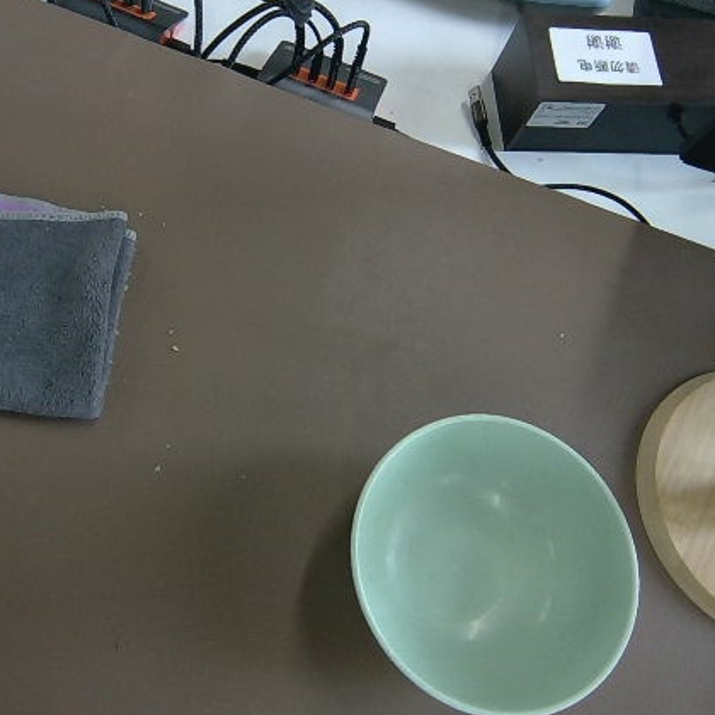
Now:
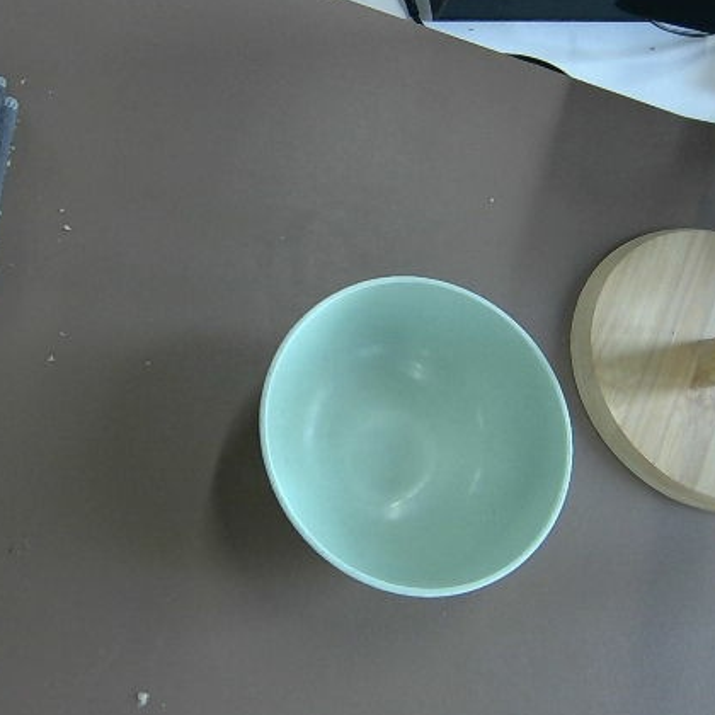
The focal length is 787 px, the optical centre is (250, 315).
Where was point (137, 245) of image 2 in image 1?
[236, 367]
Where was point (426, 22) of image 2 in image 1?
[498, 154]
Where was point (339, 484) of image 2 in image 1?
[418, 602]
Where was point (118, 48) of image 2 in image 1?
[224, 186]
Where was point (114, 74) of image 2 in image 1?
[221, 209]
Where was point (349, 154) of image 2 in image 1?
[430, 288]
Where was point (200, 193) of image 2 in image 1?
[294, 320]
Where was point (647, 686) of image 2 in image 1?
out of view
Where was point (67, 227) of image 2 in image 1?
[175, 347]
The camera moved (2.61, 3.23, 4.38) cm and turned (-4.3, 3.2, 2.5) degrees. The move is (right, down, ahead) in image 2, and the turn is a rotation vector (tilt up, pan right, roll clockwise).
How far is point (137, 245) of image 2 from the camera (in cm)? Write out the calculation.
In image 1: (236, 367)
Lens distortion: small
With the camera's turn undone = (236, 367) rotated by (4.3, -3.2, -2.5) degrees = (193, 309)
Shift in y = 309 - 245 = 64 px
Pixels from centre = 309 - 315 = -6 px
Depth = (focal length * move down - pixels from centre * move ahead) / shift = (787 * 3.23 - (-6) * 4.38) / 64 = (2542.01 - (-26.28)) / 64 = 2568.29 / 64 = 40.1 cm
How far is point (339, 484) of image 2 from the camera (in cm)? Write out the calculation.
In image 1: (418, 602)
Lens distortion: small
With the camera's turn undone = (418, 602) rotated by (4.3, -3.2, -2.5) degrees = (380, 528)
Shift in y = 528 - 484 = 44 px
Pixels from centre = 528 - 315 = 213 px
Depth = (focal length * move down - pixels from centre * move ahead) / shift = (787 * 3.23 - 213 * 4.38) / 44 = (2542.01 - 932.94) / 44 = 1609.07 / 44 = 36.6 cm
